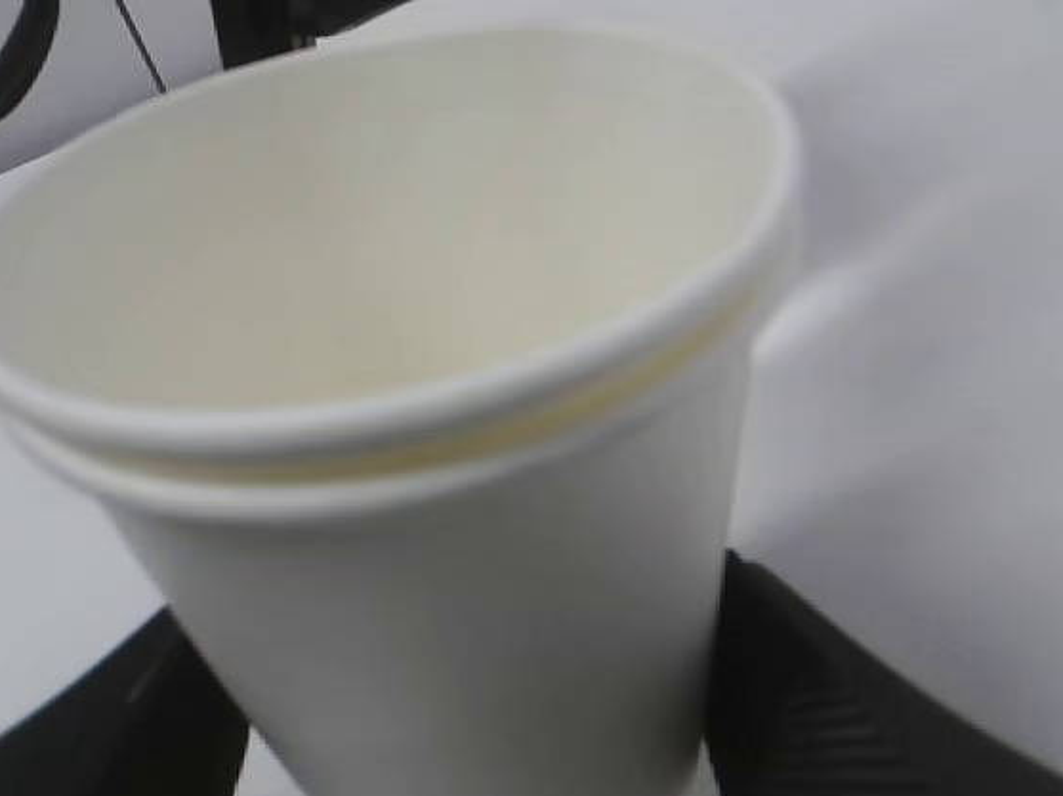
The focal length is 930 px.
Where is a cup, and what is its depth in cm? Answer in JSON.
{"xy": [378, 325], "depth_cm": 12.2}
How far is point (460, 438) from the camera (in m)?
0.062
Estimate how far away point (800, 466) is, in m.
0.215
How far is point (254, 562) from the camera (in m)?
0.068
